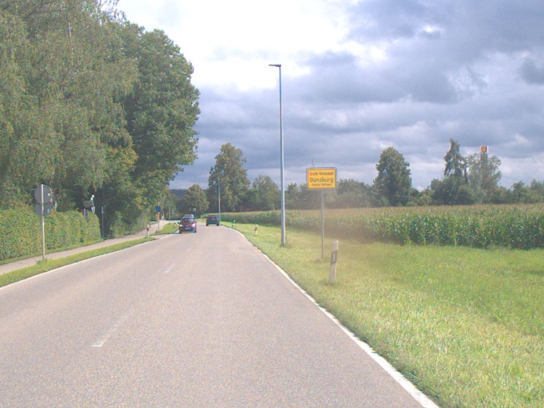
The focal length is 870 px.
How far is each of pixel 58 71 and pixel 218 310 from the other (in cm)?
3969

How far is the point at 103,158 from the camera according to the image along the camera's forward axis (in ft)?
208

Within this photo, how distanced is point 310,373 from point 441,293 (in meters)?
9.68

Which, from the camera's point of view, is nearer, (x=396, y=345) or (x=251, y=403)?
(x=251, y=403)

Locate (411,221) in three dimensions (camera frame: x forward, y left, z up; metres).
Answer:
(46.21, -7.39, -0.89)

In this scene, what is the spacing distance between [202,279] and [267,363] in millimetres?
11056

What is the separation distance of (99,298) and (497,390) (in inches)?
370

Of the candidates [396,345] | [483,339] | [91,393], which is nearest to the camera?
[91,393]

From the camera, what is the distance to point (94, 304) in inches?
569

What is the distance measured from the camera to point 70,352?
30.4 ft

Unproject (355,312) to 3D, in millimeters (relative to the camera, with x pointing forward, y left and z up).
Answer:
(12685, -1217, -1509)

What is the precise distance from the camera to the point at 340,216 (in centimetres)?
6571

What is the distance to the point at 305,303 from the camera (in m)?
14.9

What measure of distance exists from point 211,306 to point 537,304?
5.62 meters

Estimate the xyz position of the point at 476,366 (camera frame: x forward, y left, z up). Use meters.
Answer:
(8.94, -2.09, -1.58)

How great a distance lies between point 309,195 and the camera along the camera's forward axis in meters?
27.7

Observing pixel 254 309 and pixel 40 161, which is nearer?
pixel 254 309

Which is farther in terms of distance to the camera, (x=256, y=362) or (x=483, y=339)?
(x=483, y=339)

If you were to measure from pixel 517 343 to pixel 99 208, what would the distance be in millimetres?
70304

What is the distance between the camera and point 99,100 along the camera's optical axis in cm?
6109

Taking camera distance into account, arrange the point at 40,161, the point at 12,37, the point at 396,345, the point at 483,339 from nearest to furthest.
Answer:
the point at 396,345 < the point at 483,339 < the point at 12,37 < the point at 40,161

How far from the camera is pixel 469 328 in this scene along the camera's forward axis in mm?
12668

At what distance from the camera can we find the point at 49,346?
32.1ft
